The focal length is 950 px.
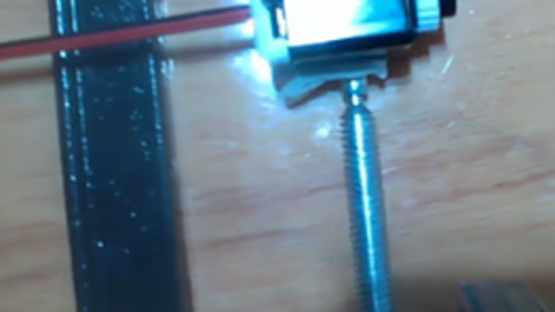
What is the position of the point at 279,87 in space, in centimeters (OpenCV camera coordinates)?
(0.1, -2.7, 38.0)

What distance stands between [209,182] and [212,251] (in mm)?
30

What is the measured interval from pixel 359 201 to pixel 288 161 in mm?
40

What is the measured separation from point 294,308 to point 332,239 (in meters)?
0.034

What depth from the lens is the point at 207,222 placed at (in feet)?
1.367

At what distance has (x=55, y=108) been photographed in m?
0.419

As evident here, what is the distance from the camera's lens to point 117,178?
408mm

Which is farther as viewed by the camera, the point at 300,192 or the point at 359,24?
the point at 300,192

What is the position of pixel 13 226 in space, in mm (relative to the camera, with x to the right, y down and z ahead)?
(-113, 30, 422)

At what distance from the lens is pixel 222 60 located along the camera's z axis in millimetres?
414

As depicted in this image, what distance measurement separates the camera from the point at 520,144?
1.337ft

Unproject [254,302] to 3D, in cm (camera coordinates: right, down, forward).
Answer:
(-1.0, 6.3, 41.7)

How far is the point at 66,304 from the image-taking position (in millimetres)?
422

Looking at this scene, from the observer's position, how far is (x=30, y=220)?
16.61 inches

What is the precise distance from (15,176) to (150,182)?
0.202 ft

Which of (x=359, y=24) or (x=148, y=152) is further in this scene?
(x=148, y=152)

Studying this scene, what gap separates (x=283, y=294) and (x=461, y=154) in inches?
3.82

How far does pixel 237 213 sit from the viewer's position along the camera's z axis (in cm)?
41.6

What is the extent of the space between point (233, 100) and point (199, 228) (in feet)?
0.188

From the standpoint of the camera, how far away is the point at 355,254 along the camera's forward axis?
1.313 feet
